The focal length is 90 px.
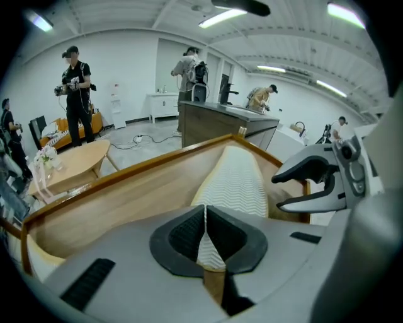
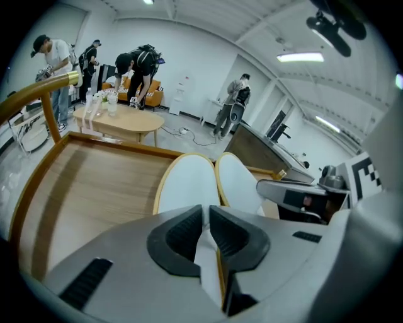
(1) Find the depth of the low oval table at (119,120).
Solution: Close to 59.7 cm.
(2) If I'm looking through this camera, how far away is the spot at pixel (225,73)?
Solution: Around 221.0 cm.
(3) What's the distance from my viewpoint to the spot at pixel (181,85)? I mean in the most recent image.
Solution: 213.1 cm or so.
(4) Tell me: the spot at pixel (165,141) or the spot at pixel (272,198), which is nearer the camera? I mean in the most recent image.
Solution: That would be the spot at pixel (272,198).
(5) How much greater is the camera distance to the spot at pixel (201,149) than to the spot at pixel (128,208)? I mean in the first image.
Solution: Around 13.7 cm, I think.
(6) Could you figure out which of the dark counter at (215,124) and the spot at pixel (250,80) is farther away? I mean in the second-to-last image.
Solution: The spot at pixel (250,80) is further.
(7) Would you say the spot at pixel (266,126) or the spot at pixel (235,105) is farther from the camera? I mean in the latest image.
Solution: My answer is the spot at pixel (266,126).
